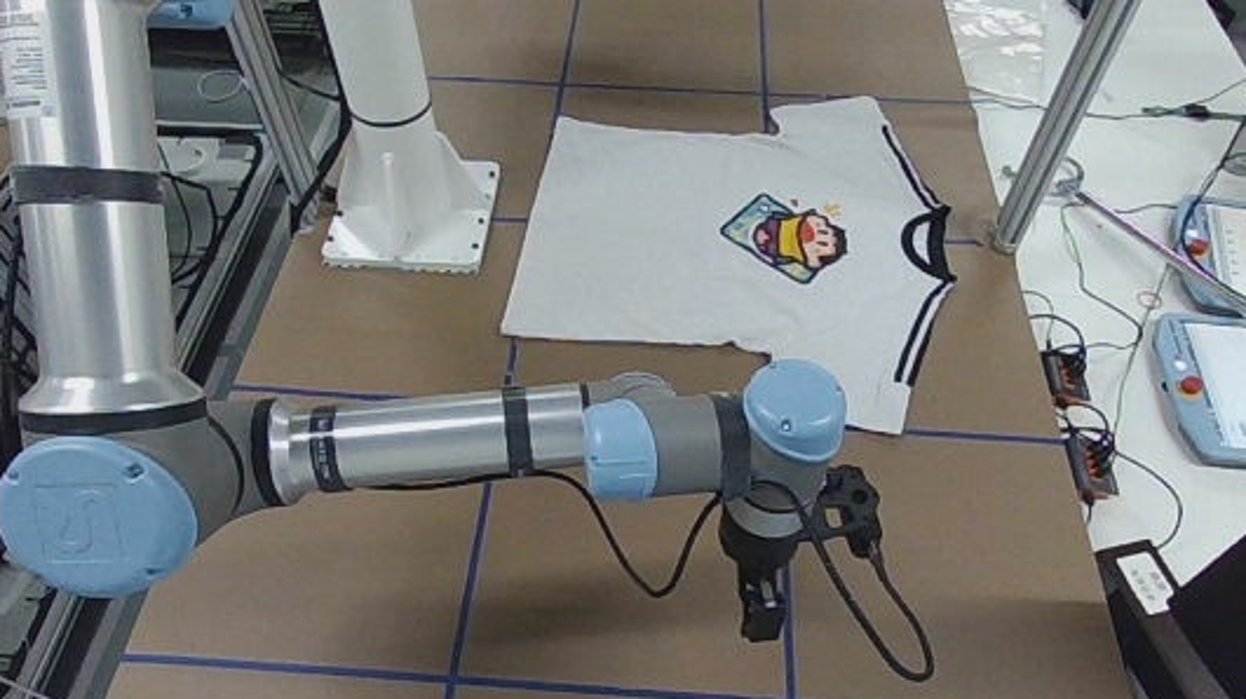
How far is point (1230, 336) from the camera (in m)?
1.44
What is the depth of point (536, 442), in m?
0.75
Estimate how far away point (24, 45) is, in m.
0.53
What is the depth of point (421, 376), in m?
1.29
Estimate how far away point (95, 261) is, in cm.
56.0
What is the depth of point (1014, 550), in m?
1.12
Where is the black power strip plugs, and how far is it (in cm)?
(1092, 458), 129.2 cm
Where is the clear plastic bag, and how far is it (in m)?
(1010, 48), 1.971 m
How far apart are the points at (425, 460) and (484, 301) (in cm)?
68.3
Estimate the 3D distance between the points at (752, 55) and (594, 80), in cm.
33.7
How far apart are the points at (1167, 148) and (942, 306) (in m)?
0.83
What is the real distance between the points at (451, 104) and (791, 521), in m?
1.30
